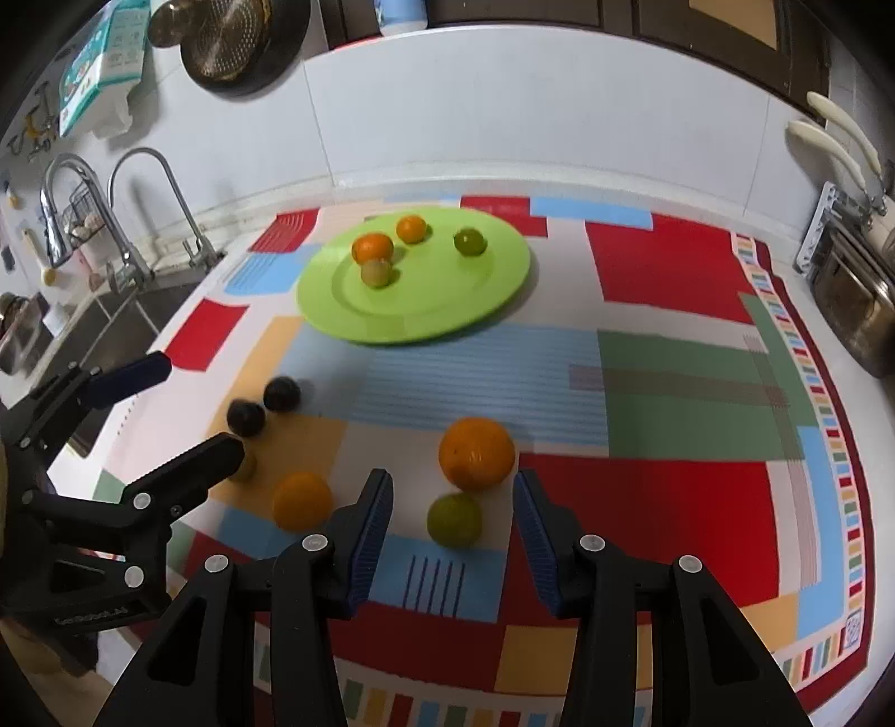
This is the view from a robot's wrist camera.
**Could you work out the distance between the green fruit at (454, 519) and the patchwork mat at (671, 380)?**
About 0.18 meters

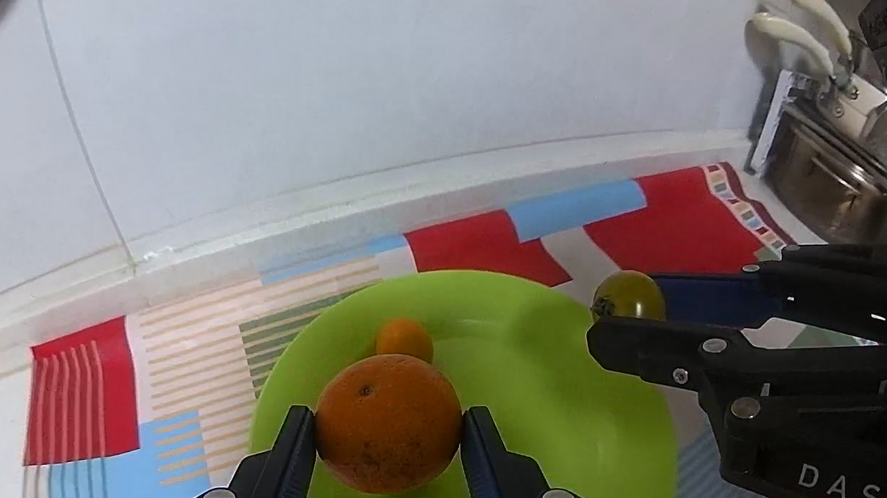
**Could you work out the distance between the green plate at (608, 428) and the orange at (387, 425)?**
About 0.16 meters

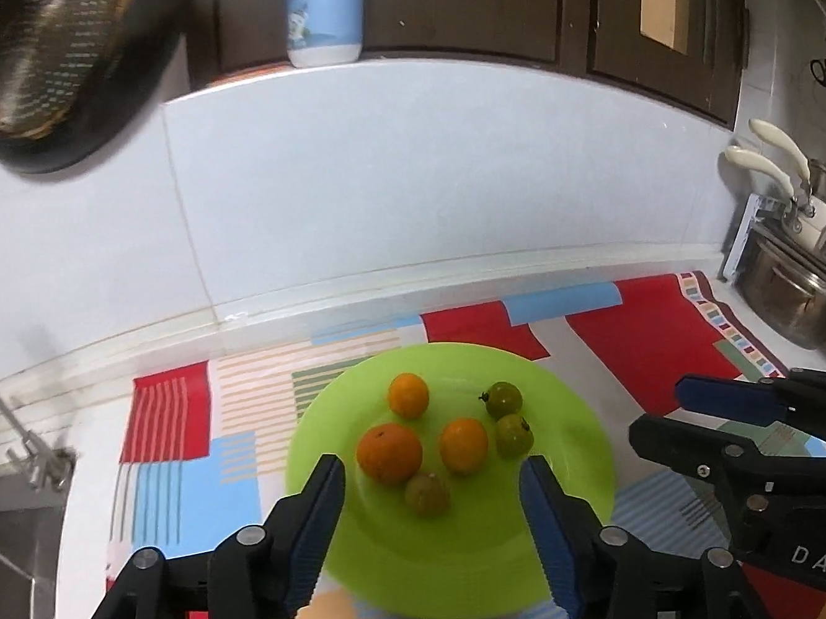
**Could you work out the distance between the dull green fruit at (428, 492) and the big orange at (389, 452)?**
About 0.03 meters

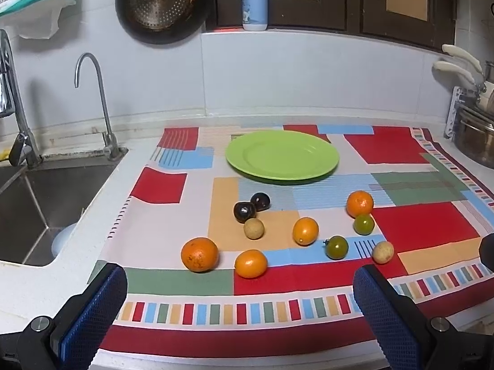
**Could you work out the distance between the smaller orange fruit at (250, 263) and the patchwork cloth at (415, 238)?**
About 0.24 meters

